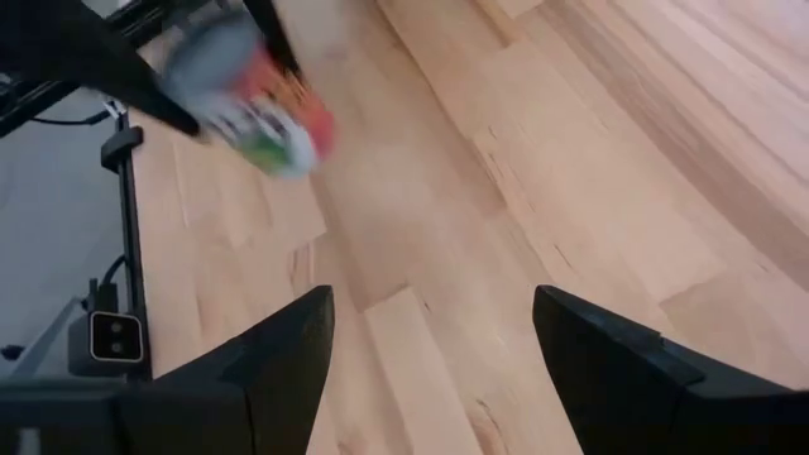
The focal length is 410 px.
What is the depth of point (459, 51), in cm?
37.9
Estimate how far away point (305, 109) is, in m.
0.240
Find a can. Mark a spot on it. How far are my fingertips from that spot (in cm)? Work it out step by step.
Where the fingertips would meet: at (441, 301), depth ≈ 10.9 cm
Can: at (254, 103), depth ≈ 20.9 cm
Forward = object depth − fingertip depth = 20.9 − 10.9 = 10.0 cm
Right of the fingertips ≈ -8.5 cm
Down from the fingertips ≈ -8.4 cm
Distance = √(forward² + right² + down²) = √(10.0² + (-8.5)² + (-8.4)²) = 15.6 cm
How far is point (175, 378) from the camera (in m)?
0.061
